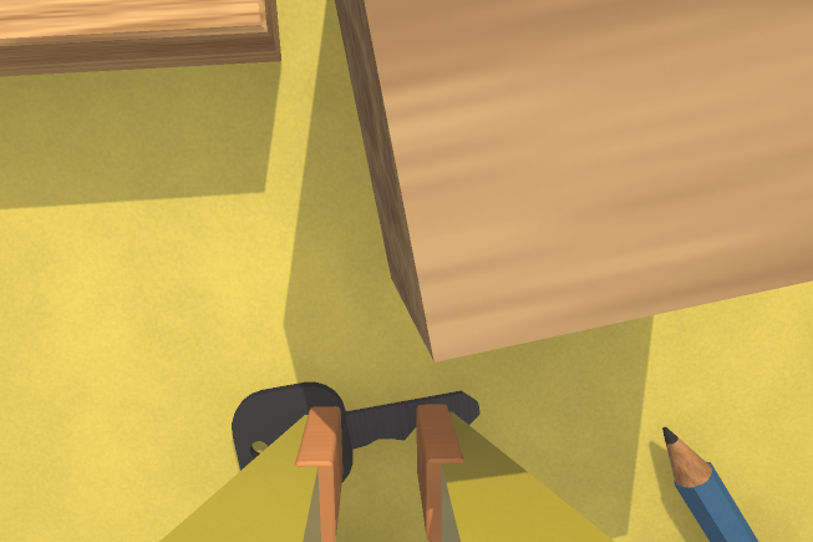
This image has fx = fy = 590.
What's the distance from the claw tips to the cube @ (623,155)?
0.081 meters.
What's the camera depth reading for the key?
0.125 meters.
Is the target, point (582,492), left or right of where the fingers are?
Right.
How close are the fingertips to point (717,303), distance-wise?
0.079 meters.
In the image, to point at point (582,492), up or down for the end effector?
Down.
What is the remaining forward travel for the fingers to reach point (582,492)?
0.007 meters.
